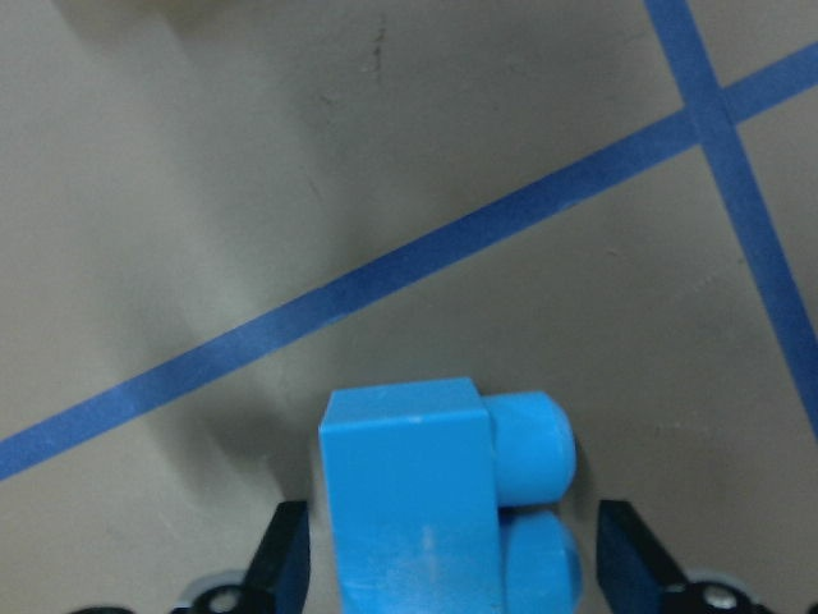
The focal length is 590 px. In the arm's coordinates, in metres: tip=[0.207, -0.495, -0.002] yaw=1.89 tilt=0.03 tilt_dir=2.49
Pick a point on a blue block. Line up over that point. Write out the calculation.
Blue block: pixel (424, 459)
Spot straight below the gripper: (458, 522)
Error right in the image ≈ -0.010 m
Error up in the image ≈ 0.028 m
Image right, in the arm's axes = (cos(yaw), sin(yaw)) = (cos(1.89), sin(1.89)) = (-0.314, 0.949)
Image up, in the arm's axes = (-sin(yaw), cos(yaw)) = (-0.949, -0.314)
Move = error right × image right + error up × image up = -0.010 × (-0.314, 0.949) + 0.028 × (-0.949, -0.314) = (-0.023, -0.018) m
Target = tip + move = (0.207, -0.495) + (-0.023, -0.018) = (0.184, -0.513) m
Distance to move = √((-0.023)² + (-0.018)²) = 0.029 m
Already lined up (within 0.02 m)? 0.029 ≥ 0.02, so no
